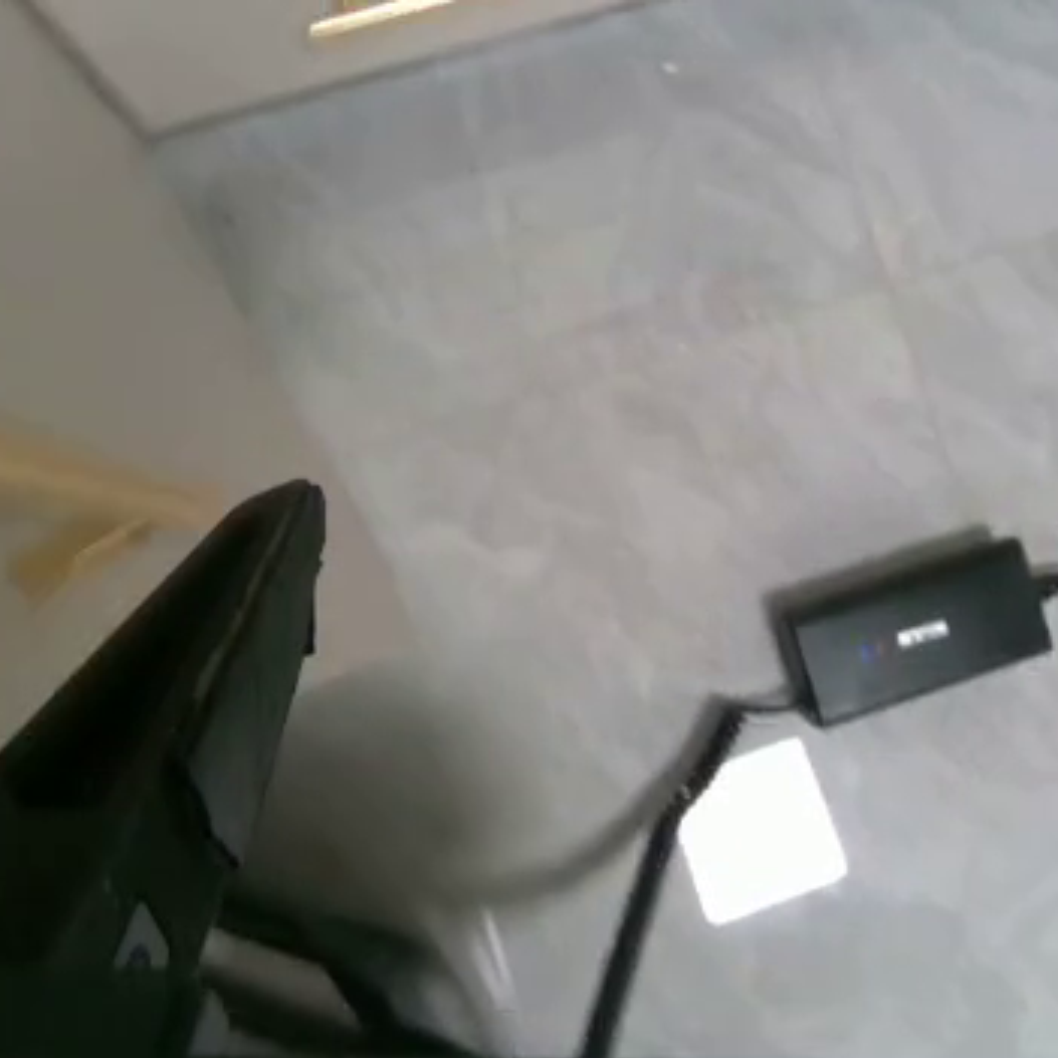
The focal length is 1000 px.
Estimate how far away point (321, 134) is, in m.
0.787
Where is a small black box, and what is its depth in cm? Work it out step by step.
Position in the image: (890, 631)
Endpoints: (786, 666), (1034, 581)
Size in the image = √((1034 - 786)² + (666 - 581)²) = 262 px
Actual size ≈ 21.2 cm
Distance = focal length × actual size / size in the image = 1000 × 21.2 / 262 = 80.9 cm
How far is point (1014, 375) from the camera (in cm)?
84.4
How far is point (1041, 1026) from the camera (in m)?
0.826
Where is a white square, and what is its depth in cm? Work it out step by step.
Position in the image: (758, 830)
Endpoints: (730, 759), (780, 901)
Size in the image = √((780 - 730)² + (901 - 759)²) = 151 px
Actual size ≈ 12.3 cm
Distance = focal length × actual size / size in the image = 1000 × 12.3 / 151 = 81.5 cm
